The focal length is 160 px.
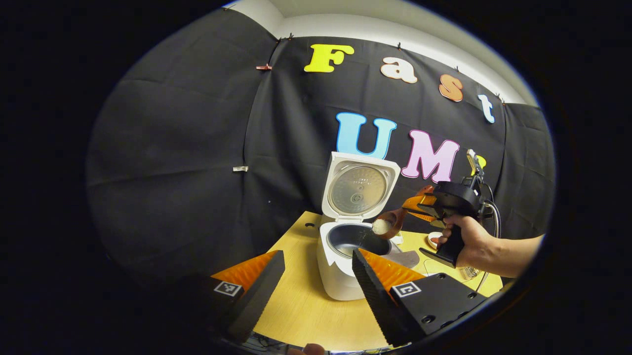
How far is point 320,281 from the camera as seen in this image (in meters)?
0.39

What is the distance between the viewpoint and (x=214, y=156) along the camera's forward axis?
2.094 ft

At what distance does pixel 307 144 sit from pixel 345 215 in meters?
0.49

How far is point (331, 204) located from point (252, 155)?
60.0 centimetres

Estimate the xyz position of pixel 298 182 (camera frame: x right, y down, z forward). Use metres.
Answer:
(-0.108, 0.008, 0.897)

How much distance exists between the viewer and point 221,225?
2.405 feet

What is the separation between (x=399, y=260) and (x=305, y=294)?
0.896 feet

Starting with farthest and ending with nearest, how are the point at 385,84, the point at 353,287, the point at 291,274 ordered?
the point at 385,84 → the point at 291,274 → the point at 353,287

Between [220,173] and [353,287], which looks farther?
[220,173]

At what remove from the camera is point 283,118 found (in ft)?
2.65

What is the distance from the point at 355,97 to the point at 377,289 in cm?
90.0

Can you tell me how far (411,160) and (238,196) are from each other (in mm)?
1007

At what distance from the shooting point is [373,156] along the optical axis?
783mm

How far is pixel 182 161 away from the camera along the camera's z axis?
1.548 feet

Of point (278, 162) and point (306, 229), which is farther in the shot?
point (278, 162)

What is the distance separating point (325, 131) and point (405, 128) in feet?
1.44

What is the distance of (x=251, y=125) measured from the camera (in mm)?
803

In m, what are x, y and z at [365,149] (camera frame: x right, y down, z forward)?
(0.252, -0.189, 0.784)

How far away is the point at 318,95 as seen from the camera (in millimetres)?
760

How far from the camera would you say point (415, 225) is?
79.2cm

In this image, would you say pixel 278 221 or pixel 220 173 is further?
pixel 278 221

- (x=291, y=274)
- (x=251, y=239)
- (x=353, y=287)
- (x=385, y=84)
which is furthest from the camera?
(x=251, y=239)

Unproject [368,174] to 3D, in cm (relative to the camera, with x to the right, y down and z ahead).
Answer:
(15.7, -2.3, 46.7)
